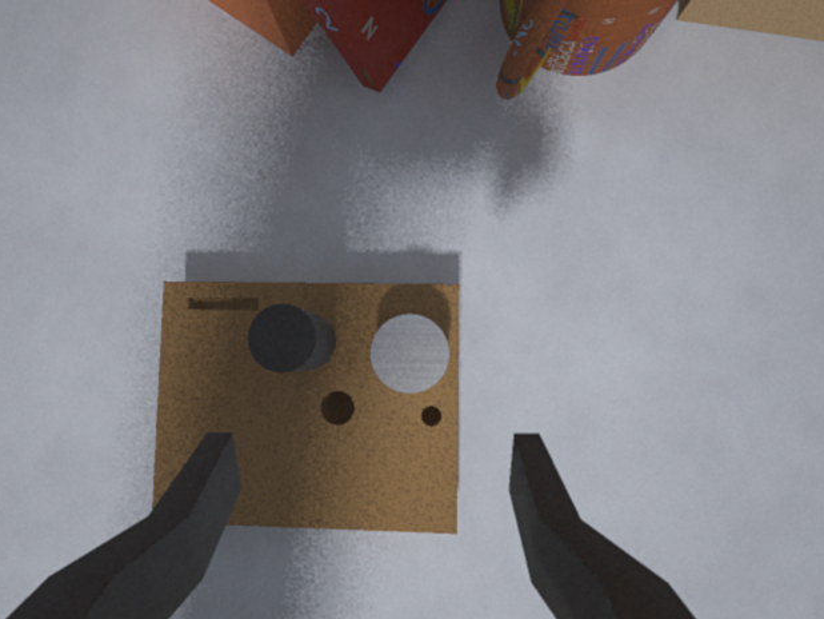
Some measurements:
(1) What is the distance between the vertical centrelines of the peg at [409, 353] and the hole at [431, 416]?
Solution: 2.9cm
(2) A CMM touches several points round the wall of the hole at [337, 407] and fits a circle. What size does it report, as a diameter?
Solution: 1.6cm
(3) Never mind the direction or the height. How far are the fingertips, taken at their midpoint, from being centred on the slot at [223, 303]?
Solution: 9.6cm
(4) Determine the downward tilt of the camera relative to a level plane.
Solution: 84°
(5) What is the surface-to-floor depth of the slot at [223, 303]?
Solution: 0.5cm
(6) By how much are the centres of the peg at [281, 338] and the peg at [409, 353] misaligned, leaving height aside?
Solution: 4.8cm
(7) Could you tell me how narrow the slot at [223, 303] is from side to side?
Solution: 0.6cm
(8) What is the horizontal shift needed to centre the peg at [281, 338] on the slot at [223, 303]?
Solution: 4.3cm
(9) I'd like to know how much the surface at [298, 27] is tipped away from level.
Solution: 90°
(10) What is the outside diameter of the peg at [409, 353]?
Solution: 3.3cm
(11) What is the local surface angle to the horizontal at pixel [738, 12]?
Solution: 90°
